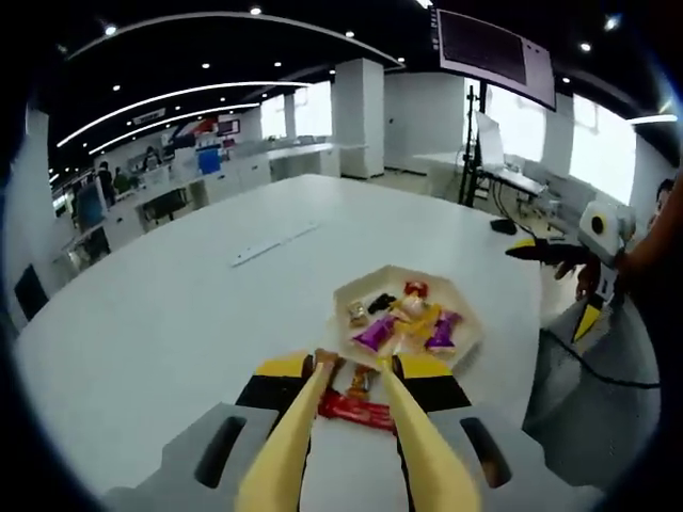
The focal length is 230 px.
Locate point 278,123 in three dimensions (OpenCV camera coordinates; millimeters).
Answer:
(-2119, -3940, 5468)

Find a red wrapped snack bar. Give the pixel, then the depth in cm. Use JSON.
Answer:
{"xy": [358, 411], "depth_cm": 19.5}

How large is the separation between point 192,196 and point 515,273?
304.9 cm

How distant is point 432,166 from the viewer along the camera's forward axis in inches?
82.55

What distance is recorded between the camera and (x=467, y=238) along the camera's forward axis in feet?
1.786

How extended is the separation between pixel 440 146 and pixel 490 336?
4679mm

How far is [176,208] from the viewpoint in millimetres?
2321

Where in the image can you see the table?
(159,320)

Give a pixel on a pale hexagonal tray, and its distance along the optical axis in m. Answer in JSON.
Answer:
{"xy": [461, 344], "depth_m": 0.266}

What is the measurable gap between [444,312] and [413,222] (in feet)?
1.256

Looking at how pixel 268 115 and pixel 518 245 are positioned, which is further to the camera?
pixel 268 115

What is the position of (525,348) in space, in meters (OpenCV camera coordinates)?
(0.266, 0.136, 0.246)

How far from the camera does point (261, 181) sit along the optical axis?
2297 mm

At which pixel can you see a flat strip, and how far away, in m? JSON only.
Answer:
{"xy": [272, 244], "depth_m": 0.526}

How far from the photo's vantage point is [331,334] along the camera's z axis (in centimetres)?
30.3

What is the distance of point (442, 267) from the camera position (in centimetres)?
43.6

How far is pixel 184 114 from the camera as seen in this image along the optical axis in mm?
4044

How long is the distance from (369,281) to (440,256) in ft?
0.660

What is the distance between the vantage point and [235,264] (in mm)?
456

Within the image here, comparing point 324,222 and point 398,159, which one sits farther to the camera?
point 398,159

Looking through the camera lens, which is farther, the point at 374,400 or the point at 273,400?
the point at 374,400
